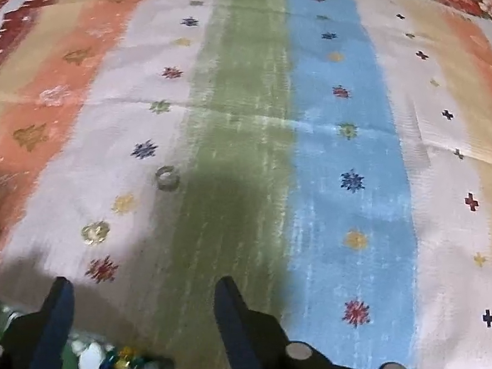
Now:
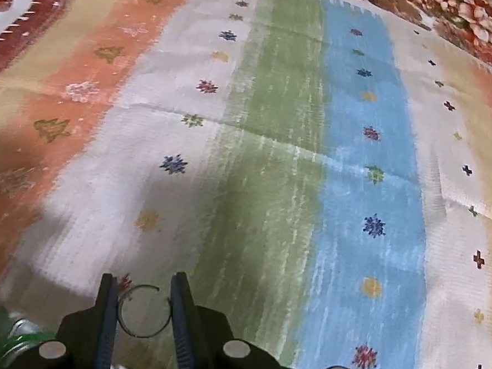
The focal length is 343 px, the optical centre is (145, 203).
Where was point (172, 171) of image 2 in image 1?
[143, 156]
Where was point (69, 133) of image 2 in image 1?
[47, 136]
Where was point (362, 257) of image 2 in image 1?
[343, 212]
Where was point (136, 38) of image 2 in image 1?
[102, 38]
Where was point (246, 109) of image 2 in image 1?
[211, 86]
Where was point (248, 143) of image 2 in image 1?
[215, 121]
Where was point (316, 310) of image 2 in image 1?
[299, 269]
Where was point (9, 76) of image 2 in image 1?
out of view
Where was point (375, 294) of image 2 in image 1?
[360, 247]
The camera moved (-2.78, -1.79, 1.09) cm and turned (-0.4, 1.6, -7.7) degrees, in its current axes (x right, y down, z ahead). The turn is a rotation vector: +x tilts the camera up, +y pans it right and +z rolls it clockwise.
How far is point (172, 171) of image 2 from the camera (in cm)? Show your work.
Match in image 1: (143, 156)
Lens distortion: small
Corrected for the turn = (143, 156) rotated by (0.4, -1.6, 7.7) degrees = (140, 153)
Disparity in x = 140 - 172 = -32 px
Pixels from centre = 140 - 145 = -5 px
Depth = (focal length * move right - pixels from centre * move ahead) / disparity = (343 * (-2.78) - (-5) * 1.09) / (-32) = (-953.54 - (-5.45)) / (-32) = -948.09 / (-32) = 29.6 cm
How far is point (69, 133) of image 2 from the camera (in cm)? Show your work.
Match in image 1: (47, 136)
Lens distortion: too large to triangulate
Depth ≈ 33.3 cm
